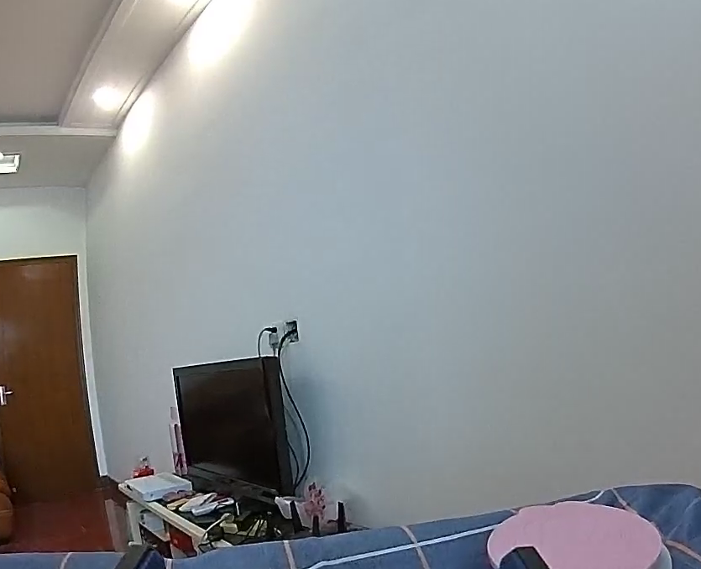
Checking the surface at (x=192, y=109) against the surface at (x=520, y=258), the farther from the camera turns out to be the surface at (x=192, y=109).
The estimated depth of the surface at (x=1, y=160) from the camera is 3.4 m.
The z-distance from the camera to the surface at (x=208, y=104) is 2.3 m.
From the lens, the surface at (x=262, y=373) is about 1.6 m away.
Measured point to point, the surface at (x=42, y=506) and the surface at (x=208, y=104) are 3.3 m apart.
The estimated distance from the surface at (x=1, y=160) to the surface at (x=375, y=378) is 3.7 m.
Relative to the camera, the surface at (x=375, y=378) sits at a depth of 1.4 m.
